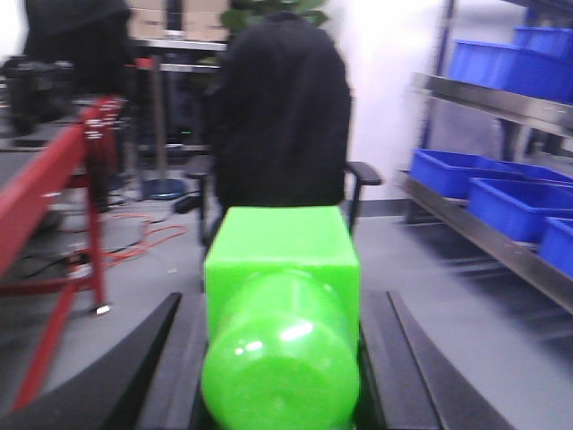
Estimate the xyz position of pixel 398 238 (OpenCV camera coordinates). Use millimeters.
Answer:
(655, 231, 2367)

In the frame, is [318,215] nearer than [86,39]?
Yes

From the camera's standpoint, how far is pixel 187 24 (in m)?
2.46

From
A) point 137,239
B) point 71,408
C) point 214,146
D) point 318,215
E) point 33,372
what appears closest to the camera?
point 71,408

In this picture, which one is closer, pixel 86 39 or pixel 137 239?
pixel 86 39

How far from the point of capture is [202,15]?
2.46 metres

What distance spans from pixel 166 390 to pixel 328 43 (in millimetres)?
1666

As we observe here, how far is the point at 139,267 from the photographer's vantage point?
1.95 m

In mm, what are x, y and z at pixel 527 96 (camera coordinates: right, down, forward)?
(904, -357, 1602)

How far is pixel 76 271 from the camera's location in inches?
70.89

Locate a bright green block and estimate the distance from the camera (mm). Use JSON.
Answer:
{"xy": [282, 259], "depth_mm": 94}

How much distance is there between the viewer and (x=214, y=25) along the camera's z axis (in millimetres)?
2489

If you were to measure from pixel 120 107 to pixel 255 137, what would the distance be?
65.4cm

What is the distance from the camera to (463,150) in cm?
252.1

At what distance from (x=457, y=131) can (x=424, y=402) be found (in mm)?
2627

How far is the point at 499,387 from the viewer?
1464 millimetres

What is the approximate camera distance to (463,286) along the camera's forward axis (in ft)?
6.54

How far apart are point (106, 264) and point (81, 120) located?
2.560 feet
